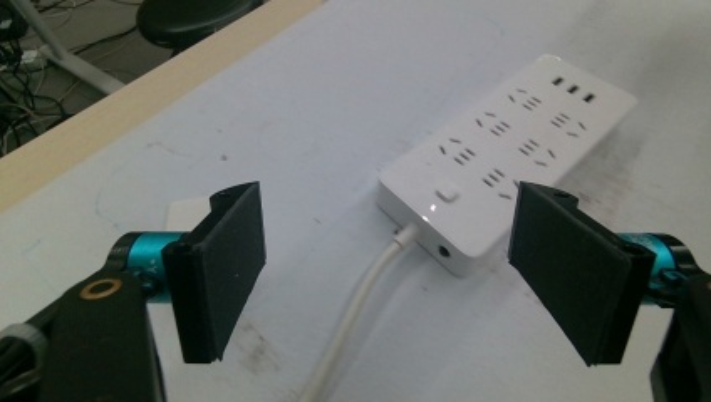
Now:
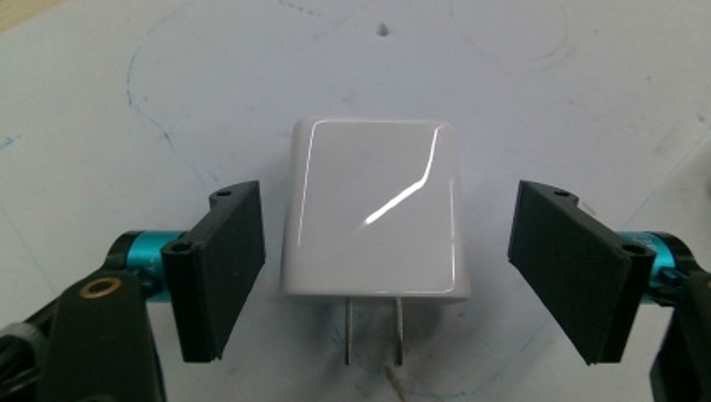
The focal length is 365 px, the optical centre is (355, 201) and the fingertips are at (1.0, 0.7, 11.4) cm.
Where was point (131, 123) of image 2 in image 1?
[98, 223]
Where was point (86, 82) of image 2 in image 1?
[75, 209]
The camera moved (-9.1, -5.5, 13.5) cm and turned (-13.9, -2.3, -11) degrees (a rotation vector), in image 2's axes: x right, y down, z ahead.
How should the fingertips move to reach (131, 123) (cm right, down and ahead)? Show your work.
Same point in image 1: (98, 223)
Lens distortion: small
Without the rotation = (98, 223) rotated by (13.9, 2.3, 11) degrees = (121, 86)
Shift in y = 86 − 123 = -37 px
Pixels from centre = 86 − 201 = -115 px
Depth = (focal length × move down − pixels from centre × move ahead) ÷ shift = (365 × (-5.5) − (-115) × 13.5) ÷ (-37) = (-2007.5 − (-1552.5)) ÷ (-37) = -455 ÷ (-37) = 12.3 cm
Right of the camera = (x − centre x) × depth ÷ focal length = (131 − 355) × 12.3 ÷ 365 = -7.5 cm
Down from the camera = (y − centre y) × depth ÷ focal length = (123 − 201) × 12.3 ÷ 365 = -2.6 cm
From the fingertips = (right, down, depth) − fingertips = (-7.5, -2.6, 12.3) − (1.0, 0.7, 11.4) = (-8.5, -3.3, 0.9) cm
Would the fingertips close on that exact spot? no
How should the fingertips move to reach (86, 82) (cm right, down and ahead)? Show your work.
Same point in image 1: (75, 209)
Lens distortion: small, but there's too little parallax to triangulate reliably
Depth ≈ 13.1 cm
Right of the camera = (x − centre x) × depth ÷ focal length = (86 − 355) × 13.1 ÷ 365 = -9.7 cm
Down from the camera = (y − centre y) × depth ÷ focal length = (82 − 201) × 13.1 ÷ 365 = -4.3 cm
From the fingertips = (right, down, depth) − fingertips = (-9.7, -4.3, 13.1) − (1.0, 0.7, 11.4) = (-10.7, -5.0, 1.7) cm
Would the fingertips close on that exact spot? no
